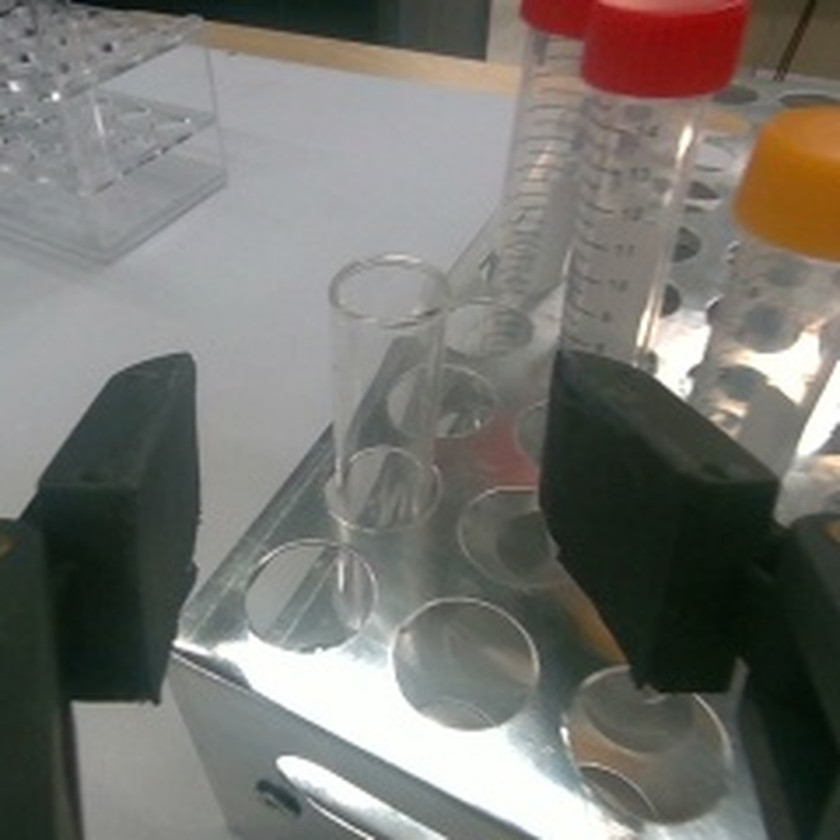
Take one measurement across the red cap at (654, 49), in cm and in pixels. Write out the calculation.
True size ~ 2.0 cm
Edge pixels: (586, 49), (740, 49)
Size in the image = 740 - 586 = 154 px
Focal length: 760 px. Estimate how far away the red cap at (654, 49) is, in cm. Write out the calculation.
Depth = focal length * true size / size in the image = 760 * 2.0 / 154 = 9.9 cm
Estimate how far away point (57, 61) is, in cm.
29.1
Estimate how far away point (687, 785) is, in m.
0.09
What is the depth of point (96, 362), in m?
0.27
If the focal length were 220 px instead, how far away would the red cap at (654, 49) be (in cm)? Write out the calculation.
Depth = focal length * true size / size in the image = 220 * 2.0 / 154 = 2.9 cm
